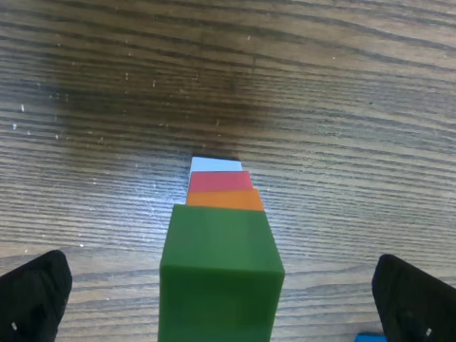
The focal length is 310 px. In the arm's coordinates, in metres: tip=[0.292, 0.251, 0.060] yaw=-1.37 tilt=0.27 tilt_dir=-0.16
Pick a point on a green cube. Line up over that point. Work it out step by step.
Green cube: at (222, 272)
Where the gripper would land: (223, 266)
Error right in the image ≈ 0.001 m
Error up in the image ≈ 0.013 m
Image right, in the arm's axes = (cos(yaw), sin(yaw)) = (cos(-1.37), sin(-1.37)) = (0.199, -0.980)
Image up, in the arm's axes = (-sin(yaw), cos(yaw)) = (0.980, 0.199)
Move = error right × image right + error up × image up = 0.001 × (0.199, -0.980) + 0.013 × (0.980, 0.199) = (0.013, 0.002) m
New position = tip + move = (0.292, 0.251) + (0.013, 0.002) = (0.305, 0.253) m
Distance to move = √(0.013² + 0.002²) = 0.013 m
Lined up already (within 0.02 m)? 0.013 < 0.02, so yes
